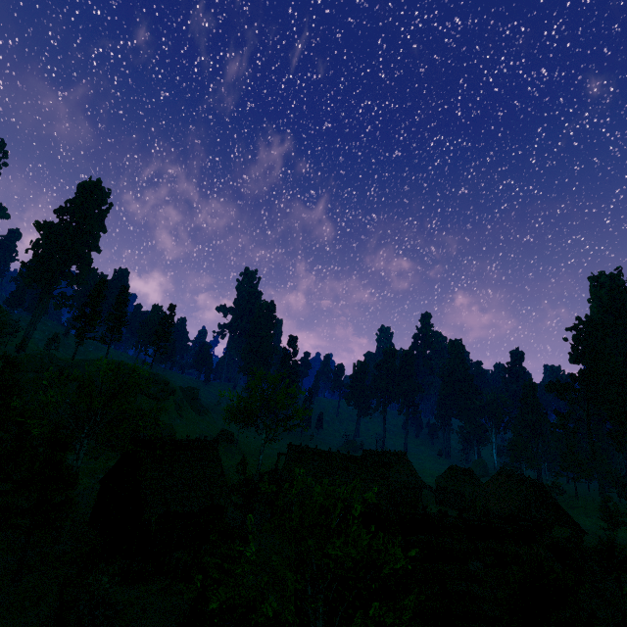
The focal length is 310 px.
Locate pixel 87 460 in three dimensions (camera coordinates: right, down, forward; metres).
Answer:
(-30.25, 19.75, 42.00)

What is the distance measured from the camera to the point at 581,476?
6316cm

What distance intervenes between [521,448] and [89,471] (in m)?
85.0

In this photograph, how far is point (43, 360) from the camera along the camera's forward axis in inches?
1925

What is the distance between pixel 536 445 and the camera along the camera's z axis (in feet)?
253

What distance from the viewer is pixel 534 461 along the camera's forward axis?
7256 centimetres

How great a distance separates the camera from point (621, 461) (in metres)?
71.9

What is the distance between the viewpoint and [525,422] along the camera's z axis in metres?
78.2

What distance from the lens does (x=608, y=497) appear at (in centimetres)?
4519

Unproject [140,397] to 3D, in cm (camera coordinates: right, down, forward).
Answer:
(-3446, 1669, 6247)

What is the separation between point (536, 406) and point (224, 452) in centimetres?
7618

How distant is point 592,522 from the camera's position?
53031 mm

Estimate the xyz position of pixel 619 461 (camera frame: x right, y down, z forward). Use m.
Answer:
(70.56, 34.21, 72.25)

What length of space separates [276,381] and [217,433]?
3495 centimetres

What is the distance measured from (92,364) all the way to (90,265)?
2941cm

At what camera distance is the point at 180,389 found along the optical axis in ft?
249
